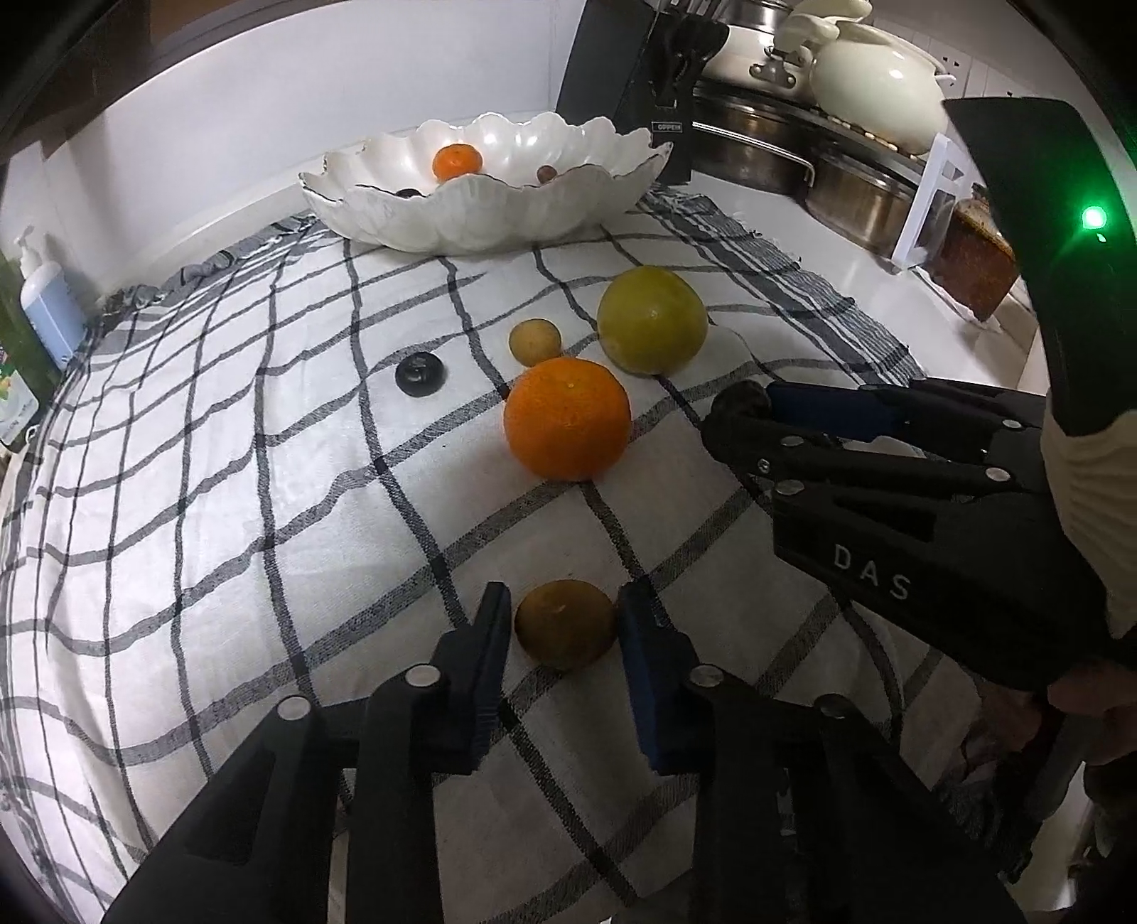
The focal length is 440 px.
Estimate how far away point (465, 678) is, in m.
0.079
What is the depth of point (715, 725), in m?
0.063
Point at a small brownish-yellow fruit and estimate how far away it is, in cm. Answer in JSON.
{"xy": [566, 624], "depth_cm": 10.8}
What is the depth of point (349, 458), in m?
0.163
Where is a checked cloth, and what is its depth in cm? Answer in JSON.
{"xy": [214, 497], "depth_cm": 15.0}
